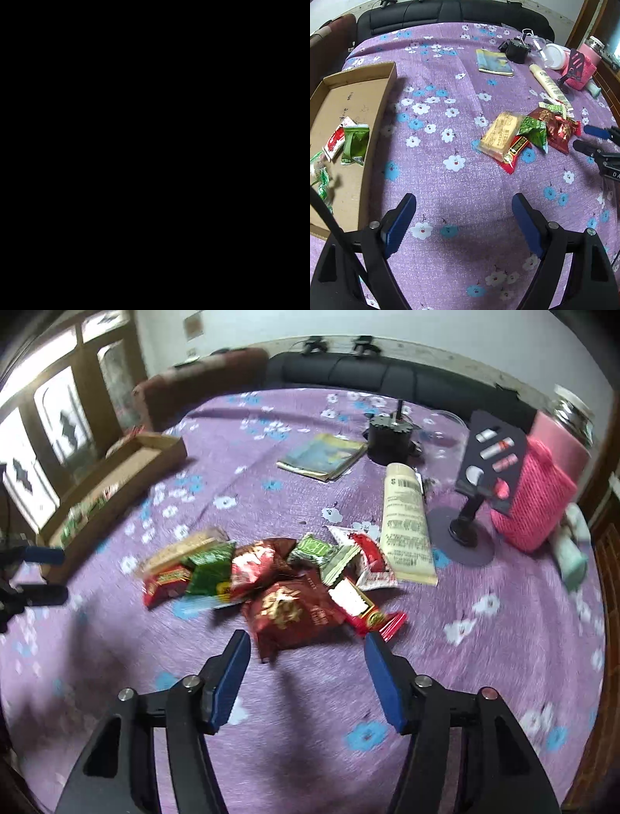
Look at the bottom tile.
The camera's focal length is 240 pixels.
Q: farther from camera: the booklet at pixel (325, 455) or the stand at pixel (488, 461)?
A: Between the booklet at pixel (325, 455) and the stand at pixel (488, 461), the object deeper in the scene is the booklet.
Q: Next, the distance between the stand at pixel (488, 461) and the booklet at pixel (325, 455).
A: The distance separating the stand at pixel (488, 461) and the booklet at pixel (325, 455) is roughly 199 millimeters.
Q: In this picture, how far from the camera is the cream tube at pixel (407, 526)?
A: The camera's distance to the cream tube at pixel (407, 526) comes out to 184 millimeters.
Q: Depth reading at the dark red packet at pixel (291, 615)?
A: From the lens, the dark red packet at pixel (291, 615) is about 138 millimeters away.
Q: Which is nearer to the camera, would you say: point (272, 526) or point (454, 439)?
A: Between point (272, 526) and point (454, 439), the lens is nearest to point (272, 526).
